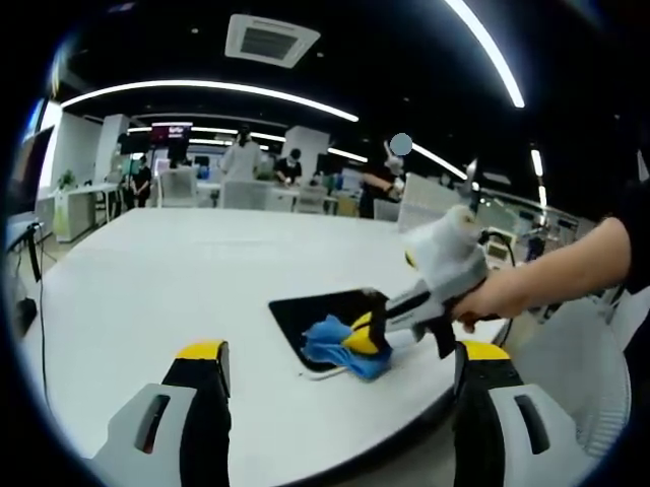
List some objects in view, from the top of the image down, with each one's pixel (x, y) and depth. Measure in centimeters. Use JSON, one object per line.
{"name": "black monitor", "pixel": [177, 149], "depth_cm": 199.5}
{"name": "white office chair", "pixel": [178, 187], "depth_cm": 159.0}
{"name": "white office chair", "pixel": [234, 194], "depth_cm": 168.0}
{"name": "white office chair", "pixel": [310, 200], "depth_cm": 355.3}
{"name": "white office chair", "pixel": [424, 201], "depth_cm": 131.6}
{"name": "white office chair", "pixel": [384, 210], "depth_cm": 177.7}
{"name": "black tablet", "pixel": [294, 317], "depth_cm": 30.3}

